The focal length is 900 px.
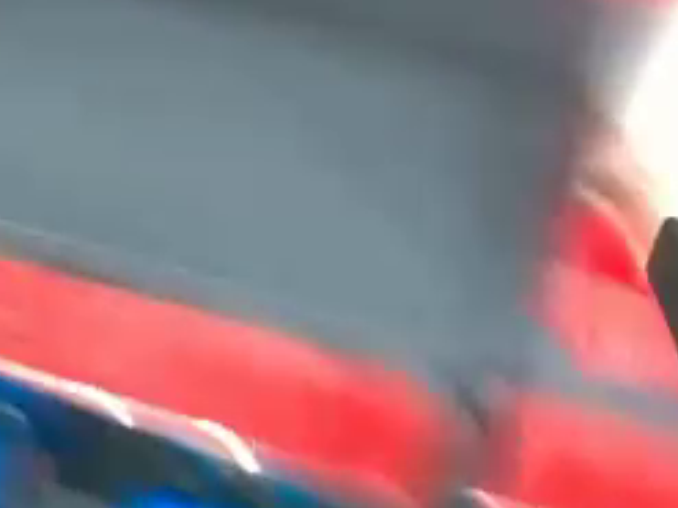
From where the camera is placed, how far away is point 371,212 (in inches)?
12.19

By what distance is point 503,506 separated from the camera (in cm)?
28.1

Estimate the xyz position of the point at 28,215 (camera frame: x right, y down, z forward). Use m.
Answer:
(-0.103, -0.013, 0.290)

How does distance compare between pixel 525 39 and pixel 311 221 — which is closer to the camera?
pixel 311 221

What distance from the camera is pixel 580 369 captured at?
0.910 feet

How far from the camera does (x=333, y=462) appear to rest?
283mm

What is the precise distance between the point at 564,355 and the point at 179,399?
0.120 m

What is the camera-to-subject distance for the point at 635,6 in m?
0.405

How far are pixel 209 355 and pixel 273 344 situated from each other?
0.020 m

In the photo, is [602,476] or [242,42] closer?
[602,476]

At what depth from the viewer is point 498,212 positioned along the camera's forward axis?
0.317 metres

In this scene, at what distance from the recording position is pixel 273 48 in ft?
1.178

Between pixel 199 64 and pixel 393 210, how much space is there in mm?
101

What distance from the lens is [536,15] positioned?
393mm

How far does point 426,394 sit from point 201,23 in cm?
18.3

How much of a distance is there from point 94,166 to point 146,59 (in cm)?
6.1

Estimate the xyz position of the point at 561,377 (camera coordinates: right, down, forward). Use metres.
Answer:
(0.065, 0.037, 0.275)

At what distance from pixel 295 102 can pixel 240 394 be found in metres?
0.119

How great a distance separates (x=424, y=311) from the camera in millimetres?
286

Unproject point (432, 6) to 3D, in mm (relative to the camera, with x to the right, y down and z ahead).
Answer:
(38, -105, 388)
